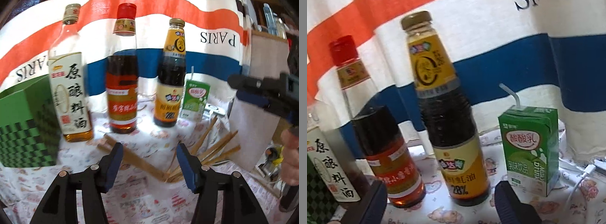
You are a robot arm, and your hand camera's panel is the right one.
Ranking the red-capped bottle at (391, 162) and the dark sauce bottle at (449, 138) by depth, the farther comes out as the red-capped bottle.
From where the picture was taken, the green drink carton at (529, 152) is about 9.2in away.
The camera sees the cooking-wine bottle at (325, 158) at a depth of 11.1in.
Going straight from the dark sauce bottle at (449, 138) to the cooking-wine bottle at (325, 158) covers 7.6in.
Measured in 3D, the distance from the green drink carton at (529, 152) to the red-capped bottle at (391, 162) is 6.9in.
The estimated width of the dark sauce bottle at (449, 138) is 2.1in.
